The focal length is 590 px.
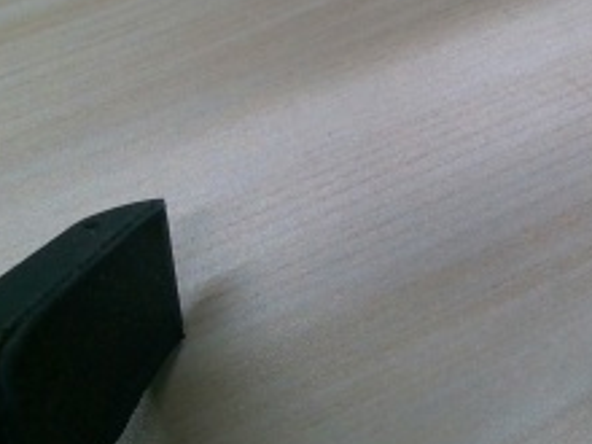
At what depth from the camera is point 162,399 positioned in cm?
10.5

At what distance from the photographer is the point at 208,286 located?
111 mm

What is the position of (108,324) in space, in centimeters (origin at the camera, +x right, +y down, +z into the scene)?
(-2.1, 1.2, 7.4)

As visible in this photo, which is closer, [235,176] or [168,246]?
[168,246]

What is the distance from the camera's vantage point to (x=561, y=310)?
9.7 centimetres

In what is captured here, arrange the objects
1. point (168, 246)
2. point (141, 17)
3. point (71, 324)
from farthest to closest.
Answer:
1. point (141, 17)
2. point (168, 246)
3. point (71, 324)

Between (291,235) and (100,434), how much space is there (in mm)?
49

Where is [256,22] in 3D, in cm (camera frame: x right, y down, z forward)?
(-0.8, -4.4, 13.2)

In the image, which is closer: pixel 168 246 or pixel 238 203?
pixel 168 246

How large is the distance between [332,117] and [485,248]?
4.1cm

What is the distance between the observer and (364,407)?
9.8 centimetres

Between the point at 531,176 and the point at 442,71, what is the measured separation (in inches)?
1.18

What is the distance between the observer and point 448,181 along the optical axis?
0.11 metres

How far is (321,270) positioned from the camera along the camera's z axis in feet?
0.35

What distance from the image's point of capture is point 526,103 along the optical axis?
113 mm

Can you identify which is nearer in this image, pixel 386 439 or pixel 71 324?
pixel 71 324

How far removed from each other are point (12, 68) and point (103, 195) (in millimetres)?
40

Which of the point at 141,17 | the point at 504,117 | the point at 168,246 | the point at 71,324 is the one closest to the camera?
the point at 71,324

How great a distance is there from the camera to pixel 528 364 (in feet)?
0.31

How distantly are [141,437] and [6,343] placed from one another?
49 millimetres

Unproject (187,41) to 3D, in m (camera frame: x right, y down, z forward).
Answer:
(-0.023, -0.040, 0.133)

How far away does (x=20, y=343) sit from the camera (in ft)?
0.20

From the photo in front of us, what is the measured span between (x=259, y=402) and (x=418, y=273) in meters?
0.04
